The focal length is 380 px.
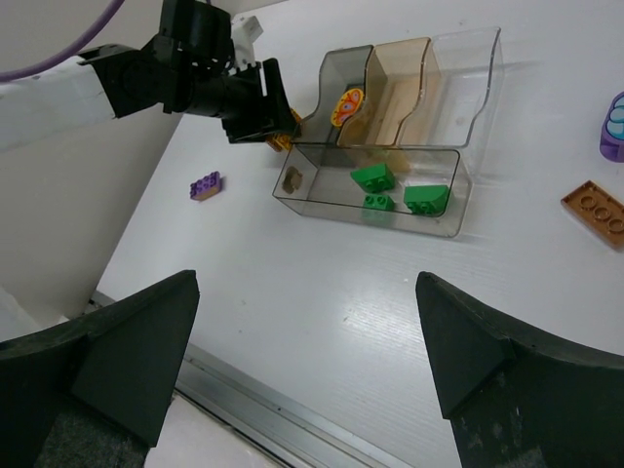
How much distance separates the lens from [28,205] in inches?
27.29

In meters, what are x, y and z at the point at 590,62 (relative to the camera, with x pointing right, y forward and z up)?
(0.299, 0.419, 0.187)

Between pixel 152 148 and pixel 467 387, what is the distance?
2.952ft

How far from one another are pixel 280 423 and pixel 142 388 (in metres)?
0.388

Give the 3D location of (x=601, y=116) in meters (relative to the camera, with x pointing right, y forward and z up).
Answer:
(0.290, 0.391, 0.119)

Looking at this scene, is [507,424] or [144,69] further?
[144,69]

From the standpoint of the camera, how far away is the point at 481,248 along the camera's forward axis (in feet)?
1.317

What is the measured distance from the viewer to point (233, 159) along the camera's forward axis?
2.245 feet

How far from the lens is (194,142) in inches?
30.46

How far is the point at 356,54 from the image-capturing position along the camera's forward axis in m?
0.540

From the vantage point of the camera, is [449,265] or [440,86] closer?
[449,265]

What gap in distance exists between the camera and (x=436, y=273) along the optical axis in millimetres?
416

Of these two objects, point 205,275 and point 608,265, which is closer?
point 608,265

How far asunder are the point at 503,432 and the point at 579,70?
0.479 meters

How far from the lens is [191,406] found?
19.91 inches

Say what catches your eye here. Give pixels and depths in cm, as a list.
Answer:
- tray (468, 68): 49.1 cm
- small purple brick (206, 186): 66.0 cm
- orange-brown plate (595, 211): 34.9 cm

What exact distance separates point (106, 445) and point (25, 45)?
0.826 m

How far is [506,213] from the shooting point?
40.2 centimetres
